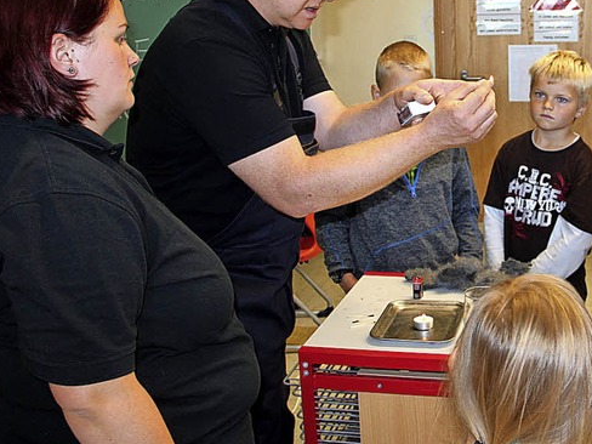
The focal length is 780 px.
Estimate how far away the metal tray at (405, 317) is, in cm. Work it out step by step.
Opposite edges: (375, 322), (461, 324)
Physical size ≈ 19.3 cm
Size in pixels = √((461 − 375)² + (324 − 322)²) = 86 px
Depth = focal length × physical size / size in pixels = 780 × 19.3 / 86 = 175.0 cm
